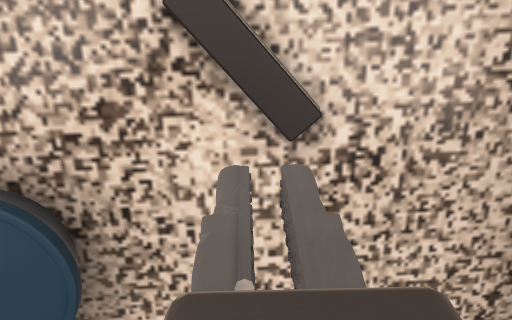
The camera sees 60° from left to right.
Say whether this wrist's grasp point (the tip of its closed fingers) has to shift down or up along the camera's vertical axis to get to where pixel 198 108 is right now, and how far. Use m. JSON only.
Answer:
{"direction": "up", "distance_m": 0.039}

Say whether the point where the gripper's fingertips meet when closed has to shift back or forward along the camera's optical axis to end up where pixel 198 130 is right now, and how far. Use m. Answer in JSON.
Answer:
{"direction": "forward", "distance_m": 0.091}

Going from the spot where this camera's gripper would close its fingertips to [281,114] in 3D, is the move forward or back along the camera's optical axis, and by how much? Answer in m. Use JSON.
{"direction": "forward", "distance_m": 0.074}

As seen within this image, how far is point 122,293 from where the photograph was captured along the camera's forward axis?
11.81 inches

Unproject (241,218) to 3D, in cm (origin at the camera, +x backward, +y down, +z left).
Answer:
(-12.9, 1.7, 0.4)

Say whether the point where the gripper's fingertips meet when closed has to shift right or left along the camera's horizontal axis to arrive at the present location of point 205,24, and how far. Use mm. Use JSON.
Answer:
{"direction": "left", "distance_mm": 29}

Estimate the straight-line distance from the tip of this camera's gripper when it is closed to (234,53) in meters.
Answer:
0.090

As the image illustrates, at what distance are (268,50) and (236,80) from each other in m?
0.024

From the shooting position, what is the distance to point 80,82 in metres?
0.245

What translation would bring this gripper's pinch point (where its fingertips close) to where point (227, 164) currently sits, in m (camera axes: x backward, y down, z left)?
(-0.100, -0.007, 0.021)

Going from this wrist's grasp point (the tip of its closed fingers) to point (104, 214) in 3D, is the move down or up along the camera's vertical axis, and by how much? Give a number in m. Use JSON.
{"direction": "down", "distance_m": 0.024}

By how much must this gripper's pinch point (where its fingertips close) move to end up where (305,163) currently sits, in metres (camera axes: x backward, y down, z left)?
(-0.103, -0.007, -0.027)

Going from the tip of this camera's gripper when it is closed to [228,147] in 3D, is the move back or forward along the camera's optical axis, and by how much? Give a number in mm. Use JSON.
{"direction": "forward", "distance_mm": 96}

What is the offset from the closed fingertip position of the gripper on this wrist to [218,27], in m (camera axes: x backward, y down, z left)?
(-0.056, -0.076, 0.022)

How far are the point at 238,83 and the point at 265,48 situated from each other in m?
0.023

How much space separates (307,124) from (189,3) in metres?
0.088

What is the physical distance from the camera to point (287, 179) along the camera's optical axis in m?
0.153

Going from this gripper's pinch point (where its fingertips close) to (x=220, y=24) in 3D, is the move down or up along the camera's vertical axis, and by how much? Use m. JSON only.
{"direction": "up", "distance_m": 0.077}

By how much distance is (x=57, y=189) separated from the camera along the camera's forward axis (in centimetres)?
26.9

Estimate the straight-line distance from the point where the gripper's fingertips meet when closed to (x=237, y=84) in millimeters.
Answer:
85
